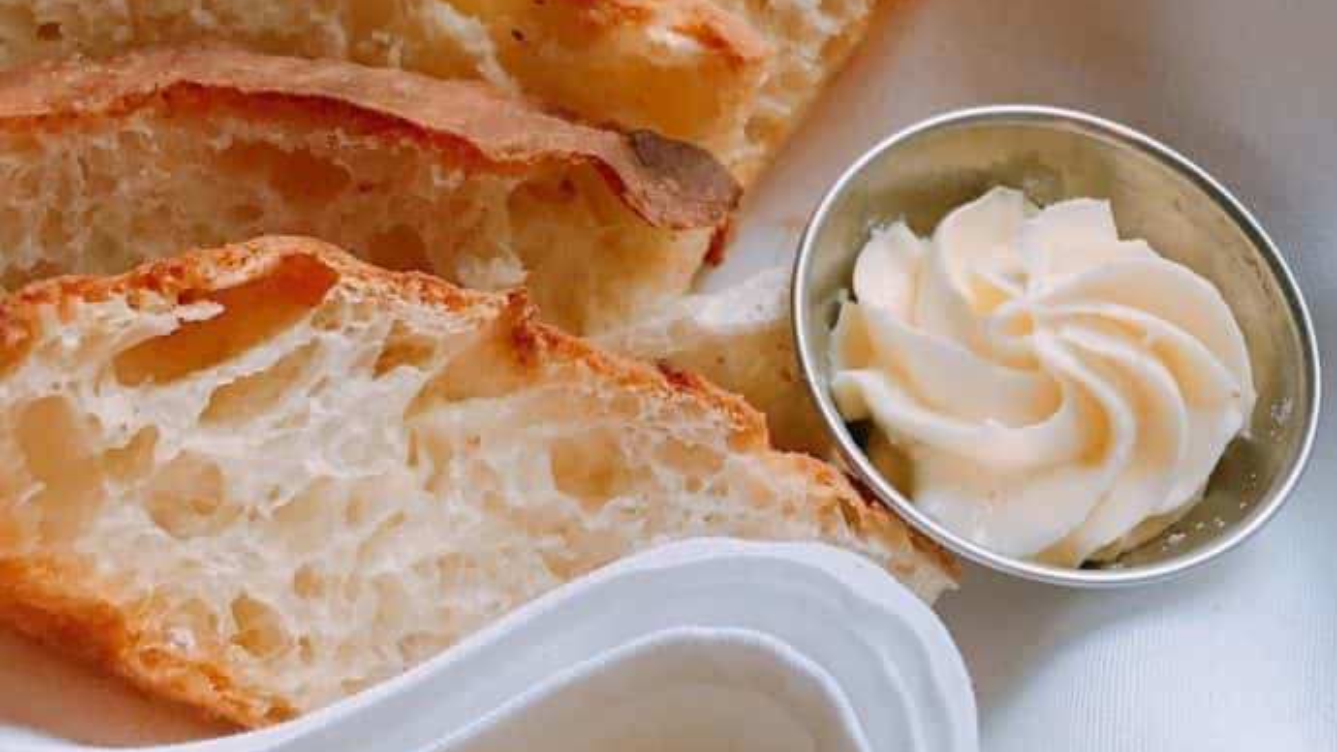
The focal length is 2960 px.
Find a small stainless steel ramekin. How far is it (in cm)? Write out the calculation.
Location: (1142, 212)
Endpoints: (863, 157), (1308, 452)
Span in pixels = √((1308 - 863)² + (452 - 157)²) = 534 px
Physical span ≈ 6.3 cm
Depth = focal length · physical span / span in pixels = 2960 · 6.3 / 534 = 34.9 cm
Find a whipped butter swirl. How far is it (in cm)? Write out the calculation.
Location: (1039, 376)
Endpoints: (849, 303), (1229, 442)
Span in pixels = √((1229 - 849)² + (442 - 303)²) = 405 px
Physical span ≈ 4.5 cm
Depth = focal length · physical span / span in pixels = 2960 · 4.5 / 405 = 32.9 cm
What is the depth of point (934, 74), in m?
0.370
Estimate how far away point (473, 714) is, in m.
0.277
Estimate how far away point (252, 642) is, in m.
0.291
